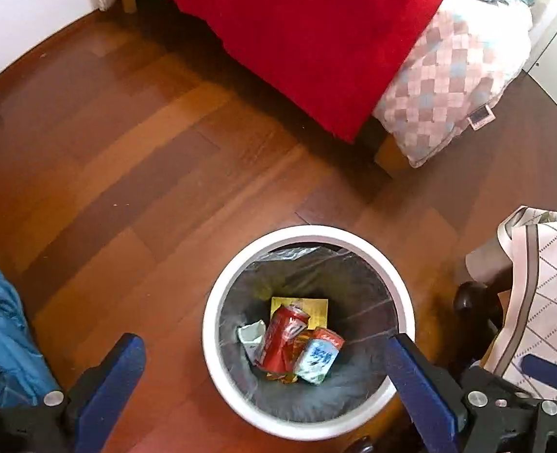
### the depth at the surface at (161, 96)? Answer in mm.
About 769 mm from the camera.

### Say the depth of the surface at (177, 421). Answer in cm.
Approximately 45.3 cm.

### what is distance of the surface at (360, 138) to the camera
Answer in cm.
78.5 cm, roughly.

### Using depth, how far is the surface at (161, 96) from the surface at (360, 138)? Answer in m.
approx 0.584 m

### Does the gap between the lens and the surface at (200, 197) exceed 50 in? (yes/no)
No.

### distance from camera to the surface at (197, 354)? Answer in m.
It's roughly 0.514 m from the lens.

